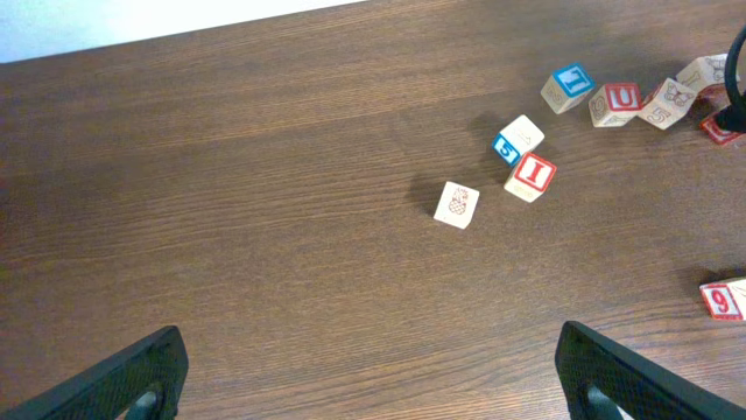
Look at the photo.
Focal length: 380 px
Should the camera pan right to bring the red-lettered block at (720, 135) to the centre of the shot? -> yes
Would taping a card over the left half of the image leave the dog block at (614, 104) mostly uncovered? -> yes
